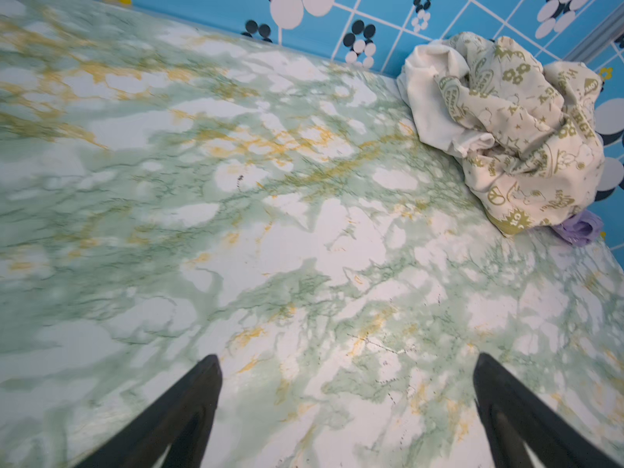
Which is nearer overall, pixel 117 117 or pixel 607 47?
pixel 117 117

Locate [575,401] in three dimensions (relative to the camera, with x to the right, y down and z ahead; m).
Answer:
(0.359, 0.214, 0.326)

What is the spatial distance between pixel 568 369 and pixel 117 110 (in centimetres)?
65.7

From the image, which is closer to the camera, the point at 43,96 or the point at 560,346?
the point at 43,96

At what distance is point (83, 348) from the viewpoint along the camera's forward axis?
8.80 inches

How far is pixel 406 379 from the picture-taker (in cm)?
27.7

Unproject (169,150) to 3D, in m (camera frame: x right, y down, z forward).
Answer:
(-0.154, -0.088, 0.306)

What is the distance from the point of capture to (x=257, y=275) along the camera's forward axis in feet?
0.915

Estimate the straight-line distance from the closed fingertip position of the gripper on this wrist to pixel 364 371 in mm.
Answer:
197

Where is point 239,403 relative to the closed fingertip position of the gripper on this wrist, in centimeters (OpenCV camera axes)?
(-6.9, 8.4, 13.8)

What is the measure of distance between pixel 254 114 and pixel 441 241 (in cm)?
31.8

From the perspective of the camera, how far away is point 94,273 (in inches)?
9.59

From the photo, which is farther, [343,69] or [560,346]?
[343,69]

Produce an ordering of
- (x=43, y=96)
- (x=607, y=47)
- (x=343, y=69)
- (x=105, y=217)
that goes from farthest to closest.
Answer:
(x=607, y=47) → (x=343, y=69) → (x=43, y=96) → (x=105, y=217)

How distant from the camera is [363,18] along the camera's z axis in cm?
45.3

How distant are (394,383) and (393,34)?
0.562 meters

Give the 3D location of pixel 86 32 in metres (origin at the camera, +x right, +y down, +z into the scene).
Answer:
(-0.264, -0.223, 0.335)

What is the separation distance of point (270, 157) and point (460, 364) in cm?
33.3

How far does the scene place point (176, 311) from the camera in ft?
0.813

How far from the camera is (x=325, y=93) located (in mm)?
427

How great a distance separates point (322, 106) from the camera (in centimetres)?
41.2

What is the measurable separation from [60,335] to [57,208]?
0.101 metres

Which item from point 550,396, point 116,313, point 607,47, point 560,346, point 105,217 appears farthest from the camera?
point 607,47

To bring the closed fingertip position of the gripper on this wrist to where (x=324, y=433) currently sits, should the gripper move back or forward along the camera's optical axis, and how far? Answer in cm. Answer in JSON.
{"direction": "forward", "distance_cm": 14.3}

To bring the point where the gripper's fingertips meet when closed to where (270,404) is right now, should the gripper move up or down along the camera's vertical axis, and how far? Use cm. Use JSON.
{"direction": "down", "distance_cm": 9.0}

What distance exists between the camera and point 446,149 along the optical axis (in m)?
0.421

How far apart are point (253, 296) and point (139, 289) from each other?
0.304 feet
